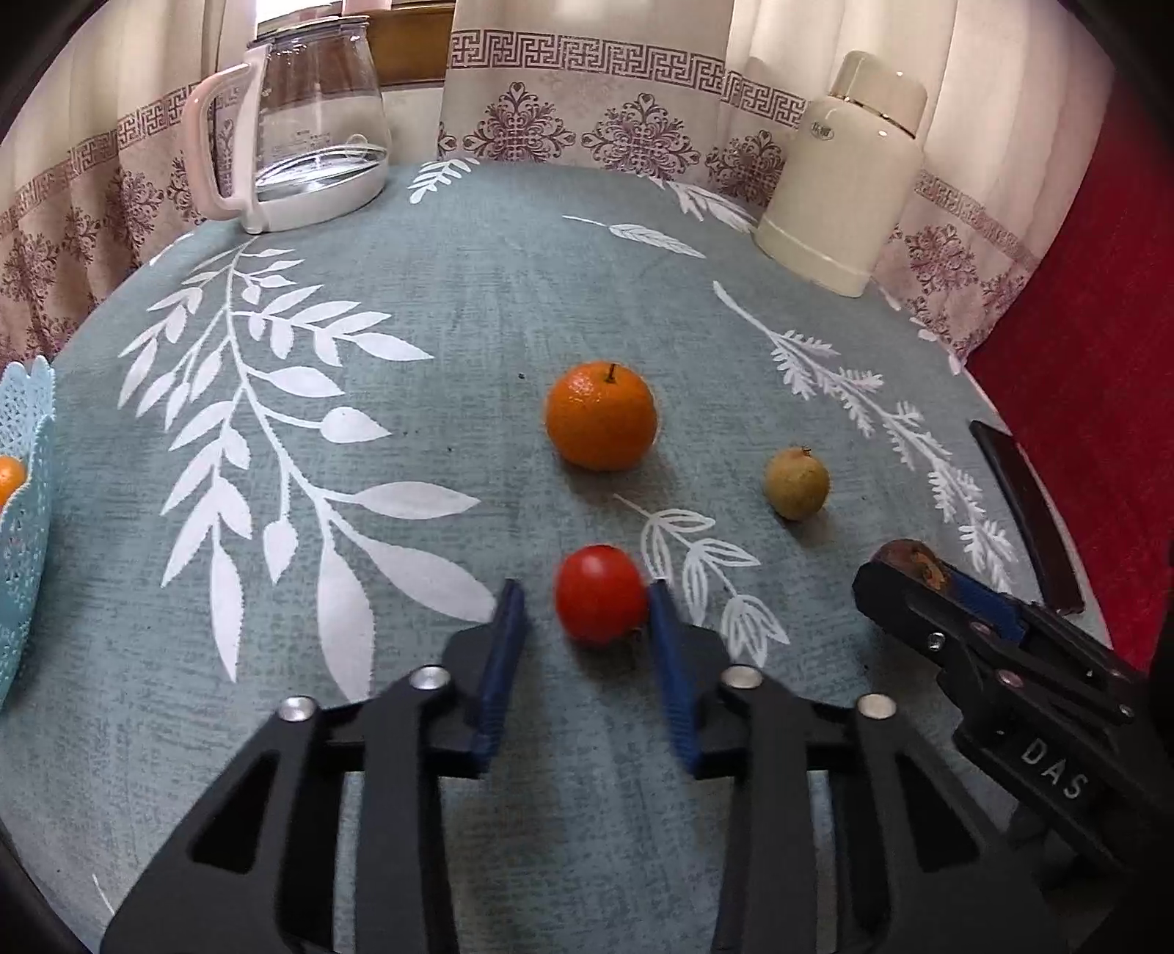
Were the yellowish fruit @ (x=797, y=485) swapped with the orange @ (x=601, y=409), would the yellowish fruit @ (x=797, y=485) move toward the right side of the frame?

no

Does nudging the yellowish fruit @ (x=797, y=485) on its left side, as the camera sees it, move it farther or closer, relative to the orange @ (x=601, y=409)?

farther

